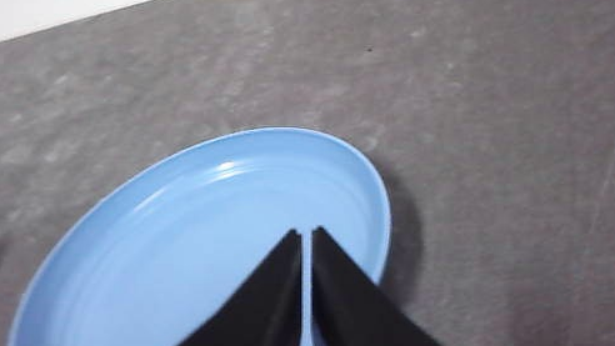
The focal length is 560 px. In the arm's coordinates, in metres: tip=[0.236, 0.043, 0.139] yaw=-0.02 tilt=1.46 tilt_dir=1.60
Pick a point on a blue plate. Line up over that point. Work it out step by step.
Blue plate: at (170, 265)
Spot straight below the gripper: below the image
Offset right in the image ~ -0.125 m
Offset up in the image ~ 0.146 m
Image right, in the arm's axes = (cos(yaw), sin(yaw)) = (cos(-0.02), sin(-0.02)) = (1.000, -0.020)
Image up, in the arm's axes = (-sin(yaw), cos(yaw)) = (0.020, 1.000)
Move = offset right * image right + offset up * image up = -0.125 * (1.000, -0.020) + 0.146 * (0.020, 1.000) = (-0.122, 0.148) m
Target = tip + move = (0.236, 0.043) + (-0.122, 0.148) = (0.114, 0.191) m
Length of the move = sqrt((-0.122)**2 + 0.148**2) = 0.192 m
Lined up before the move (within 0.02 m)? 0.192 >= 0.02, so no
